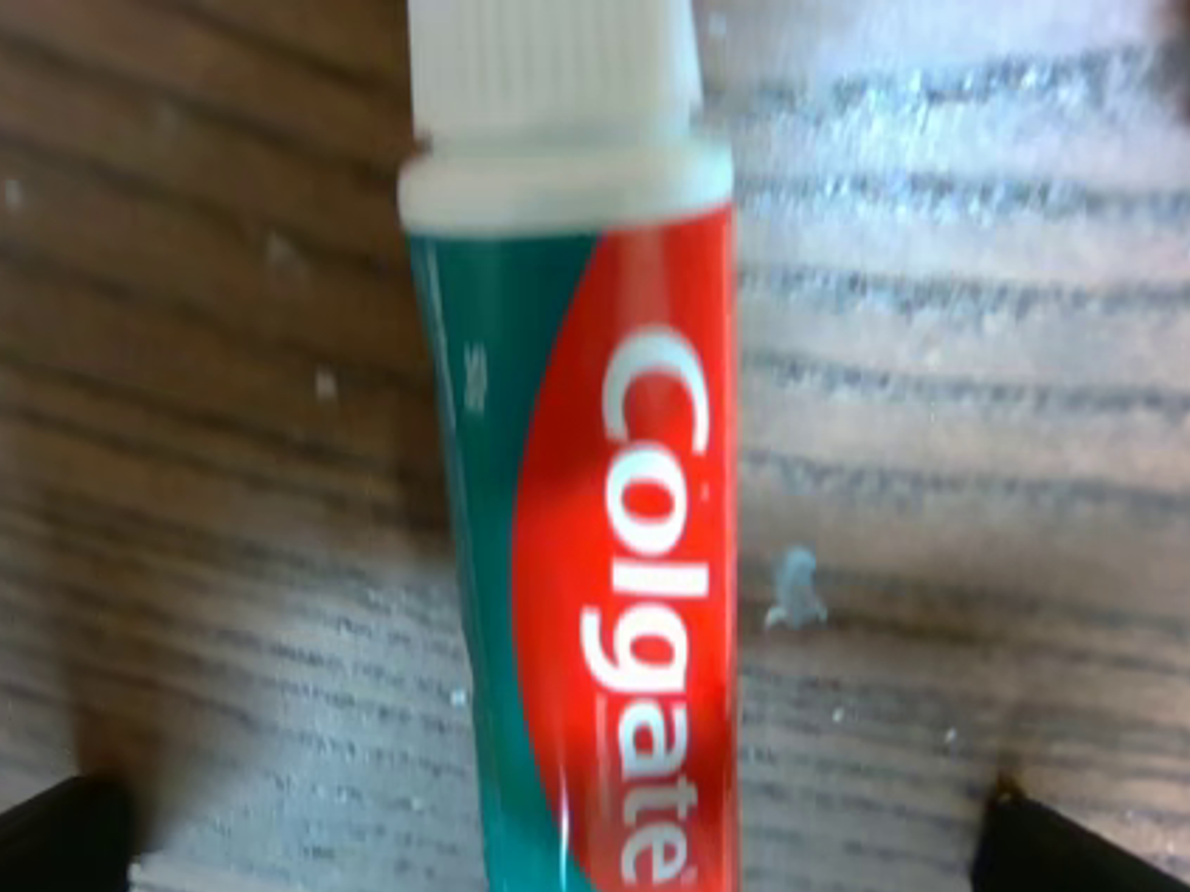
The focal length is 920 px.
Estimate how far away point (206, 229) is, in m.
0.073
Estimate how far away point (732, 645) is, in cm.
6.8
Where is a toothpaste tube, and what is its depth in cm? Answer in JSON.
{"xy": [566, 187], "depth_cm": 5.2}
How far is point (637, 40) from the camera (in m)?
0.051
